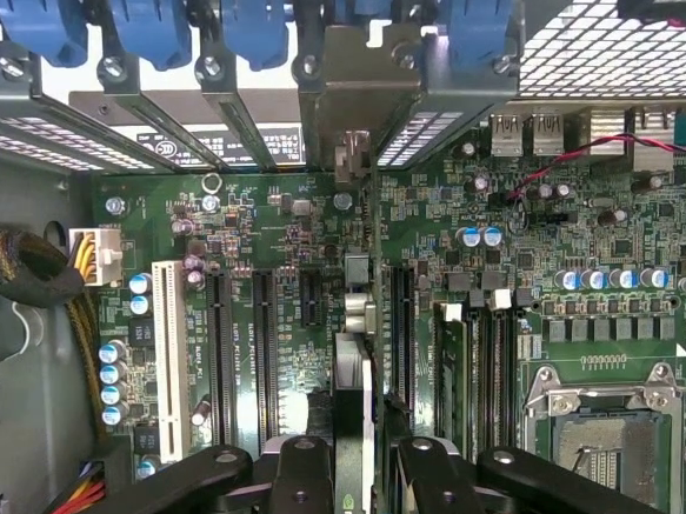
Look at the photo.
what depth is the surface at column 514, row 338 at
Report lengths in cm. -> Somewhere near 21 cm.
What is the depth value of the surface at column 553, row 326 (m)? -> Approximately 0.21 m.
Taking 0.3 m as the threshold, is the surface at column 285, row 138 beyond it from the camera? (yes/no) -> no
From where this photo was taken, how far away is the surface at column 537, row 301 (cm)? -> Approximately 21 cm.
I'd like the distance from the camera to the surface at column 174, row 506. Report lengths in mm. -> Roughly 80 mm from the viewpoint.
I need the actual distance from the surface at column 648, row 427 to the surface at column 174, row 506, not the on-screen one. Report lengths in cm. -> Roughly 23 cm.
